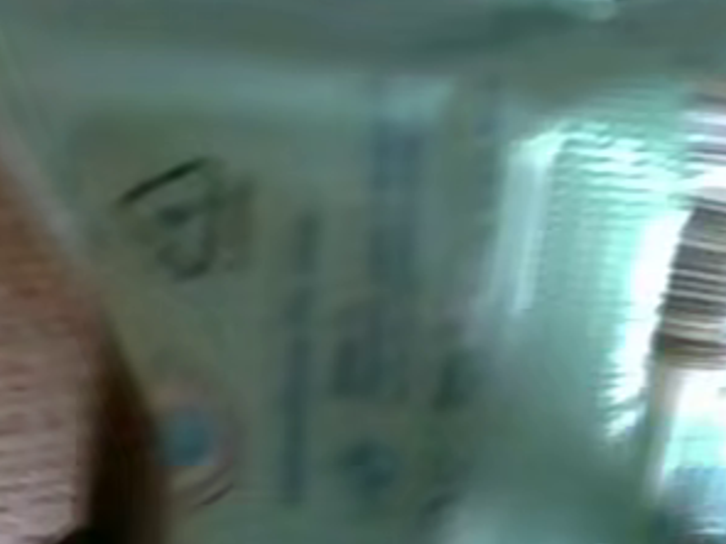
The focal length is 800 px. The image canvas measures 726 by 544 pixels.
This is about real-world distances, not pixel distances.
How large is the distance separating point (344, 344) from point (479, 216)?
17 millimetres

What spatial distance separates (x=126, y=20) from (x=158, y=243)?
2.0 cm

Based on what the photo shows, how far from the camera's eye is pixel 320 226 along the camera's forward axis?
0.238 ft

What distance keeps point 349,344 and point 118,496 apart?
40 millimetres

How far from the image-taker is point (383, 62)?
0.071 meters

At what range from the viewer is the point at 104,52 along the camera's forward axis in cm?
7.2

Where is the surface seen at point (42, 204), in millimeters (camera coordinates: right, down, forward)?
(-32, -7, 82)

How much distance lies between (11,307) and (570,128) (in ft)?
0.200

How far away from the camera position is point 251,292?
7.5 cm

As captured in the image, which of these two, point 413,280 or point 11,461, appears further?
point 11,461

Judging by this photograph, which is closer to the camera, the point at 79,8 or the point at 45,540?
the point at 79,8

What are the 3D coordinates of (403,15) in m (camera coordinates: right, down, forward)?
(0.004, -0.024, 0.075)

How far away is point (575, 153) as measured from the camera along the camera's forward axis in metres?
0.071

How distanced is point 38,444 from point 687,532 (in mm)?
73

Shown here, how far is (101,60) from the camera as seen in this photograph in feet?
0.238

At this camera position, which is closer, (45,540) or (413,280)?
(413,280)

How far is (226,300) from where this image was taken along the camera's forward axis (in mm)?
76

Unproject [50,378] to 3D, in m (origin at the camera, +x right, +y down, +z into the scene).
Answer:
(-0.035, 0.012, 0.090)

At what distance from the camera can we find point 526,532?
79 mm

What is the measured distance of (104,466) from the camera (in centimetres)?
9.5
